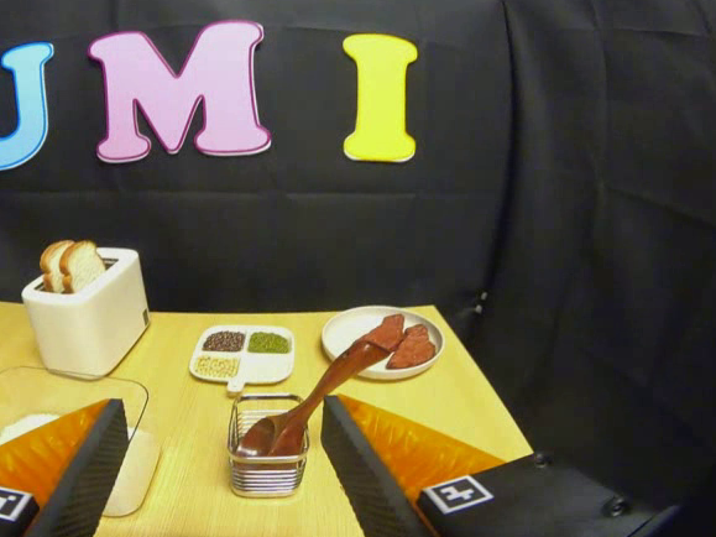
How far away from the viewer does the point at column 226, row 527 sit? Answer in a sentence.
The point at column 226, row 527 lies at roughly 29.8 centimeters from the camera.
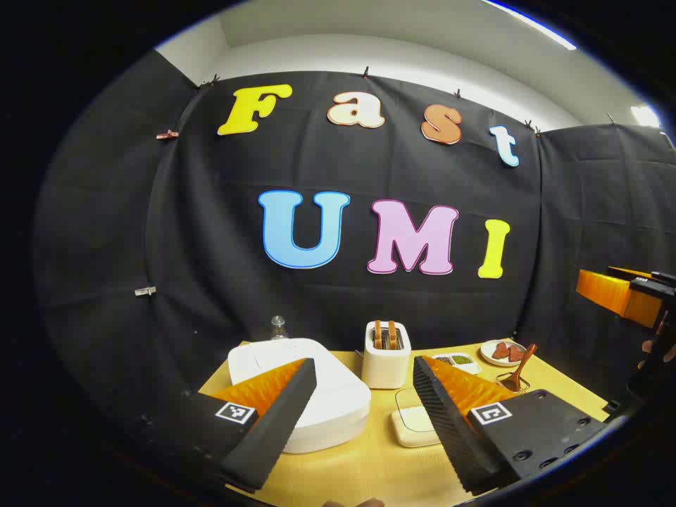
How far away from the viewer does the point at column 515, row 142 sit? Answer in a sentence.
The point at column 515, row 142 lies at roughly 71.6 centimeters from the camera.
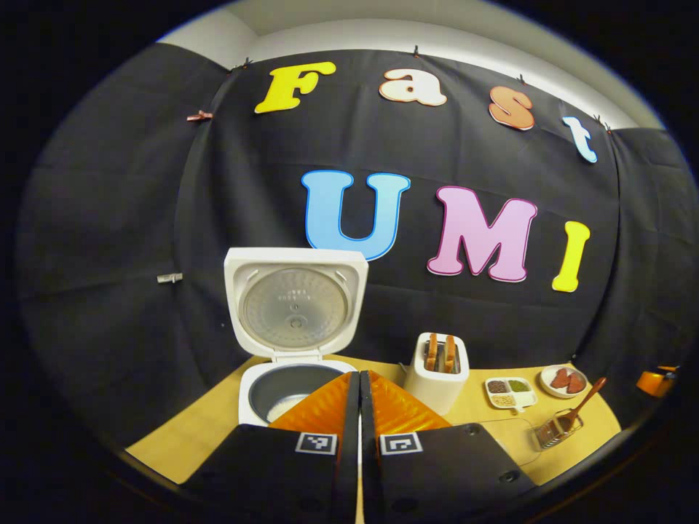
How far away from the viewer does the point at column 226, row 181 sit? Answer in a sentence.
The point at column 226, row 181 lies at roughly 68.8 centimeters from the camera.
